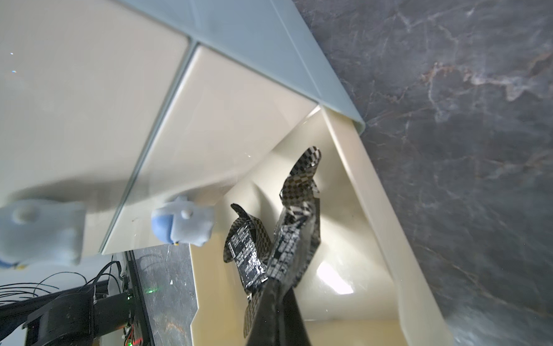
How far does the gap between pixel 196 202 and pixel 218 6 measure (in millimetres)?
97

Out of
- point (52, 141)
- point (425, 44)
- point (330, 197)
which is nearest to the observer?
point (52, 141)

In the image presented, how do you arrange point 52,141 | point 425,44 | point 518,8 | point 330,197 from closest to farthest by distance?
point 52,141
point 518,8
point 425,44
point 330,197

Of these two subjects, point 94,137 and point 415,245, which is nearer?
point 94,137

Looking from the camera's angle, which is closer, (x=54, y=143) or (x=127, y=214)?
(x=54, y=143)

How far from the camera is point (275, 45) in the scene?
8.2cm

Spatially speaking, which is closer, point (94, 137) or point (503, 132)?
point (94, 137)

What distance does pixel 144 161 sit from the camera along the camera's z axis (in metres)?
0.082

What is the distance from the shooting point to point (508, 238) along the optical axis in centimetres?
8.7

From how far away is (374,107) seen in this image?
0.127 m

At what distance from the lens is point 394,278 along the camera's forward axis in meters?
0.078

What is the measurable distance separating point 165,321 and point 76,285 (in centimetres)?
57.9

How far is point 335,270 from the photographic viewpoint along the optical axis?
139 mm

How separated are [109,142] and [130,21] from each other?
0.131 ft

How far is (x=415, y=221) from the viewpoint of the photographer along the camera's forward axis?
0.362 ft

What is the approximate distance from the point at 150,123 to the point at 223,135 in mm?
26

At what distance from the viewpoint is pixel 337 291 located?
0.454 feet

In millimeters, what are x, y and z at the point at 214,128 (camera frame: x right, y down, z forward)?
(-23, -16, 79)

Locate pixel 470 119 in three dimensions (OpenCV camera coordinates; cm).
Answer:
(9.0, -2.3, 9.6)

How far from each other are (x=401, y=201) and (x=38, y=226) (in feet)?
0.510

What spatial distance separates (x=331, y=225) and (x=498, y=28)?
123 millimetres

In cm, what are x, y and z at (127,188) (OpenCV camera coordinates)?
(-6.7, 0.6, 9.4)

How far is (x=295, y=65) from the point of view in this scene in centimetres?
8.6
